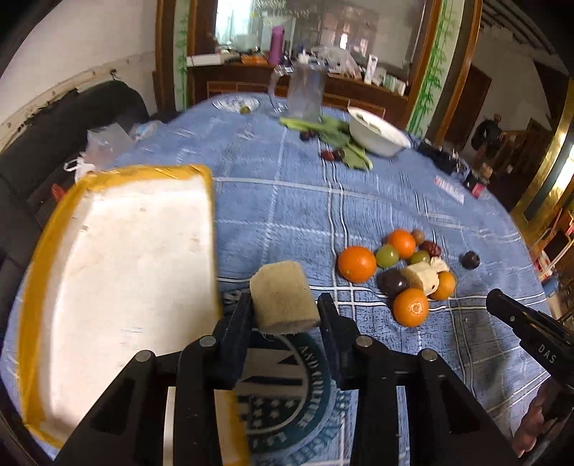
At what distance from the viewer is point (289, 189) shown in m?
0.285

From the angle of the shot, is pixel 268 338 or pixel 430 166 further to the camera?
pixel 430 166

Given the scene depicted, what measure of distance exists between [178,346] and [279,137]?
0.385 metres

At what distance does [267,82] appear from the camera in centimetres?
91.4

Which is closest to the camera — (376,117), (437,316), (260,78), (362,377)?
(362,377)

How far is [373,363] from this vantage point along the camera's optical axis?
0.064m

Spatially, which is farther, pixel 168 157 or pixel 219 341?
pixel 168 157

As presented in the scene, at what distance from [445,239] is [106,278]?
0.431m

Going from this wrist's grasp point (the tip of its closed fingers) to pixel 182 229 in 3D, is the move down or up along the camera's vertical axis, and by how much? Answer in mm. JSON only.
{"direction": "up", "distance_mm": 47}

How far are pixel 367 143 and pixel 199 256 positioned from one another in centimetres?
36.9

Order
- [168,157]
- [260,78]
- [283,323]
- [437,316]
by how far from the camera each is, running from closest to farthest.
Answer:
1. [283,323]
2. [437,316]
3. [168,157]
4. [260,78]

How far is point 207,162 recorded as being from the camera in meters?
0.305

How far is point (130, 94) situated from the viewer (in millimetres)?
768

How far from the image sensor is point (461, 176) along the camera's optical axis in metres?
0.439

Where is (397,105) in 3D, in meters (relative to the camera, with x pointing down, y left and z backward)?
(-0.707, -0.583, -0.882)

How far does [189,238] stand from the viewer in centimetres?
21.3

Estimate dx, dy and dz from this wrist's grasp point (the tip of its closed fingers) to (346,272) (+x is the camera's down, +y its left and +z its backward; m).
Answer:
(-0.007, -0.054, -0.062)

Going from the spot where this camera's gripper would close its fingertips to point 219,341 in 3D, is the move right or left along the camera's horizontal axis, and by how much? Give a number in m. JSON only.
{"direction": "left", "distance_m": 0.026}

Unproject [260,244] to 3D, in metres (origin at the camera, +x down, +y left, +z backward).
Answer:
(0.003, 0.026, -0.220)

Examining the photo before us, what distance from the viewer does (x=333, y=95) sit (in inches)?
35.66

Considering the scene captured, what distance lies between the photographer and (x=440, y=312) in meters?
0.188

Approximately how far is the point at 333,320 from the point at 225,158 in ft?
0.994

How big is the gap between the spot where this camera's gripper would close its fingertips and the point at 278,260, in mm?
80

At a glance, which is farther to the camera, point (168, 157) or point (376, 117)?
point (376, 117)

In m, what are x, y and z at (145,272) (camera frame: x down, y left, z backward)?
(0.030, 0.134, -0.179)

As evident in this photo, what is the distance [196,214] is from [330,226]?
0.153m

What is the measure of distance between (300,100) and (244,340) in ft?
1.568
